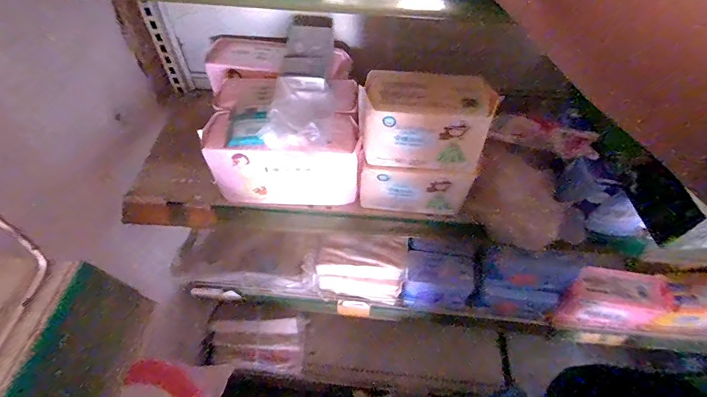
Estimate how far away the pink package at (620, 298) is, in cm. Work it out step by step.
Endpoints: (563, 296), (676, 301)
Real span: about 26.3 cm
Span in the image = sqrt((676 - 563)^2 + (301 - 296)^2) = 113 px
Focal length: about 390 px
Depth = focal length * real span / span in the image = 390 * 26.3 / 113 = 90.8 cm
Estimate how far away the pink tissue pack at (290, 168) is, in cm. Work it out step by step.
Endpoints: (201, 154), (358, 158)
Real span: about 25.4 cm
Span in the image = sqrt((358 - 201)^2 + (158 - 154)^2) = 157 px
Depth = focal length * real span / span in the image = 390 * 25.4 / 157 = 63.1 cm
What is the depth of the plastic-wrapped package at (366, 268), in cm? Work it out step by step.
Endpoints: (314, 268), (406, 268)
Real span: about 21.7 cm
Span in the image = 406 - 314 = 92 px
Depth = focal length * real span / span in the image = 390 * 21.7 / 92 = 92.0 cm
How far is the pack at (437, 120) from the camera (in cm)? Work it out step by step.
Endpoints: (359, 112), (495, 112)
Real span: about 19.3 cm
Span in the image = 495 - 359 = 136 px
Depth = focal length * real span / span in the image = 390 * 19.3 / 136 = 55.3 cm
